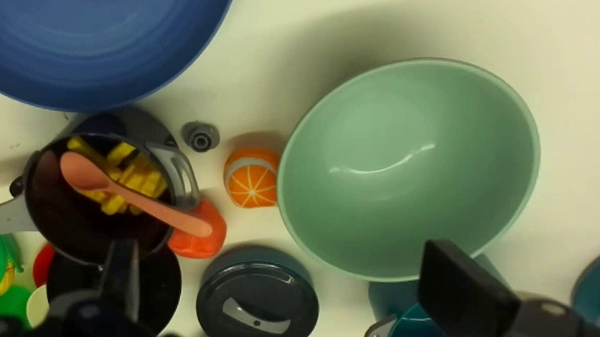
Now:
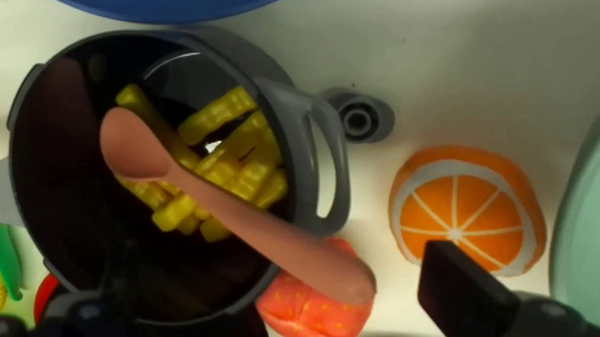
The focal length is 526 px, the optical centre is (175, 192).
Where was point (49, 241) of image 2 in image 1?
[52, 235]
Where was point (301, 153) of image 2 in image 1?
[173, 174]
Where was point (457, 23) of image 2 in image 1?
[239, 86]
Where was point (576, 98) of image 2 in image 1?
[299, 114]
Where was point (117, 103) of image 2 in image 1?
[68, 148]
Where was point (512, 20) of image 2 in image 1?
[264, 82]
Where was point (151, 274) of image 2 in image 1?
[108, 240]
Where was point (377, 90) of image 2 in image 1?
[209, 122]
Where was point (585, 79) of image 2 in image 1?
[301, 105]
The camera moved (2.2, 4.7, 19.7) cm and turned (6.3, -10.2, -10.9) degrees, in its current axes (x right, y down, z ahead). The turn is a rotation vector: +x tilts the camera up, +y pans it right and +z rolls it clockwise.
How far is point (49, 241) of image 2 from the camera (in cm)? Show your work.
Match in image 1: (52, 235)
Lens distortion: small
Without the rotation = (52, 235) rotated by (-6.3, 10.2, 10.9) degrees = (135, 277)
Disparity in x = 135 - 49 = 86 px
Pixels from centre = 135 - 175 = -40 px
Depth = (focal length * move right - pixels from centre * move ahead) / disparity = (526 * 2.2 - (-40) * 19.7) / 86 = (1157.2 - (-788)) / 86 = 1945.2 / 86 = 22.6 cm
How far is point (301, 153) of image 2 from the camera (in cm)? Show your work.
Match in image 1: (173, 174)
Lens distortion: small
Without the rotation = (173, 174) rotated by (-6.3, 10.2, 10.9) degrees = (265, 241)
Disparity in y = 241 - 153 = 88 px
Pixels from centre = 241 - 192 = 49 px
Depth = (focal length * move down - pixels from centre * move ahead) / disparity = (526 * 4.7 - 49 * 19.7) / 88 = (2472.2 - 965.3) / 88 = 1506.9 / 88 = 17.1 cm
